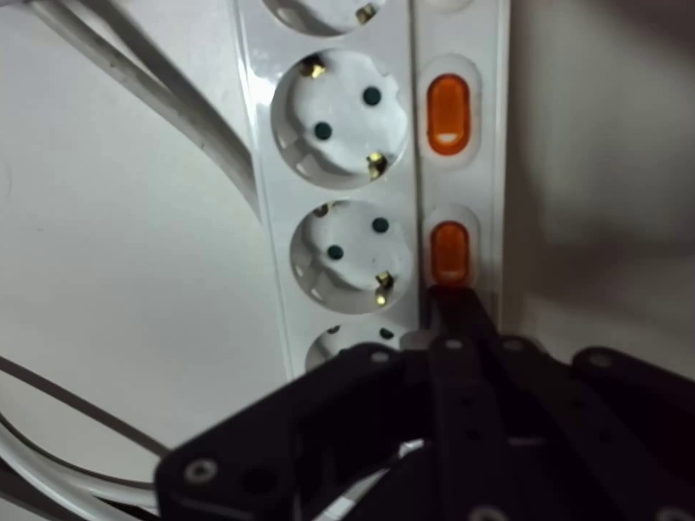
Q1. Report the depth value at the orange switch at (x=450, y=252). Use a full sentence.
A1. Along the camera's viewing axis, the orange switch at (x=450, y=252) is 16.5 cm out.

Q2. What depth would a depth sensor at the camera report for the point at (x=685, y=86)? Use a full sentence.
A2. Measured from the camera, the point at (x=685, y=86) is 16.9 cm away.

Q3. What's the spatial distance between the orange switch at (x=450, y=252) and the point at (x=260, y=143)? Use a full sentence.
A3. Between the orange switch at (x=450, y=252) and the point at (x=260, y=143), the distance is 6.6 cm.

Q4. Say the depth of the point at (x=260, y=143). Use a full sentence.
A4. The photo places the point at (x=260, y=143) at a depth of 15.6 cm.

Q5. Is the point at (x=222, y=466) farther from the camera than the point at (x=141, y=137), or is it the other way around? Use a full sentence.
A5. When the point at (x=222, y=466) and the point at (x=141, y=137) are compared by camera distance, the farther is the point at (x=141, y=137).

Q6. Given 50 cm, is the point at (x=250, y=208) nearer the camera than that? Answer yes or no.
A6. yes

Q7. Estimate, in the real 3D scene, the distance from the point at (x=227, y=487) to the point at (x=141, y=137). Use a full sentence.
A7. A straight line from the point at (x=227, y=487) to the point at (x=141, y=137) would be 15.7 cm long.

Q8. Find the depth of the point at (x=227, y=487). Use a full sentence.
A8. The point at (x=227, y=487) has a depth from the camera of 8.4 cm.

